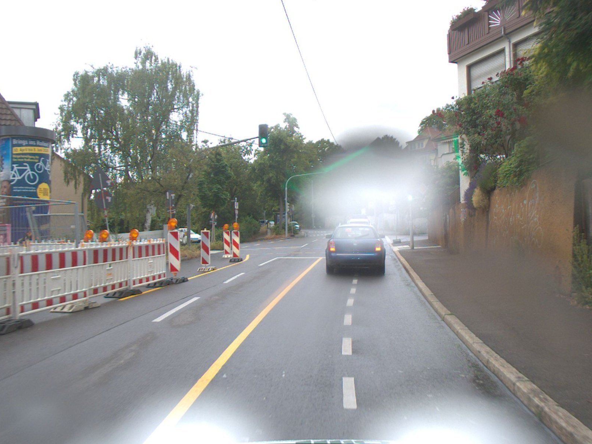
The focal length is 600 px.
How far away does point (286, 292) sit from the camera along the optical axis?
13122mm

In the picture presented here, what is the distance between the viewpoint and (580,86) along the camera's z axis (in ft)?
30.5

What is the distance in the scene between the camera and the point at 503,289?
11.9 metres

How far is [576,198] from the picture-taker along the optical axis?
34.7 ft

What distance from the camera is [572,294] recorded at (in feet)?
34.6

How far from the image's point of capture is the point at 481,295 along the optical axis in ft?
37.5

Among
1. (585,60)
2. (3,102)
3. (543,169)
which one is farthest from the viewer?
(3,102)

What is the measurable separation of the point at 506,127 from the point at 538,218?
7.63 m

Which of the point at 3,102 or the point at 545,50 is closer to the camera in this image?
the point at 545,50

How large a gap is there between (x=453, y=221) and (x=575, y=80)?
1532 centimetres

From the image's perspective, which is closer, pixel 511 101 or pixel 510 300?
pixel 510 300

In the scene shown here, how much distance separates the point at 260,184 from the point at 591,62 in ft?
197

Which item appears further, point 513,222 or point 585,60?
point 513,222

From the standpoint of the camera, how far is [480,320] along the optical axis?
868 centimetres

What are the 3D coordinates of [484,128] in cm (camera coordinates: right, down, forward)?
(656, -308, 2055)

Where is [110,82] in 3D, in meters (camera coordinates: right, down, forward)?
(-11.09, -7.96, 36.08)

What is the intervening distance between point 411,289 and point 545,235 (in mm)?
3145

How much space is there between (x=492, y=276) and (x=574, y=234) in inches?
196

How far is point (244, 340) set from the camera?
7762 mm

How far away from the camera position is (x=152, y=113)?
35.2 m

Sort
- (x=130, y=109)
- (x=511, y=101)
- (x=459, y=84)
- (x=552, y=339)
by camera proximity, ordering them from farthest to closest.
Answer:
(x=130, y=109), (x=459, y=84), (x=511, y=101), (x=552, y=339)

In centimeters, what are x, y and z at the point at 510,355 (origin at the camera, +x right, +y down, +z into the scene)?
(233, 139, 644)

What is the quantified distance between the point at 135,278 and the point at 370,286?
5862 mm
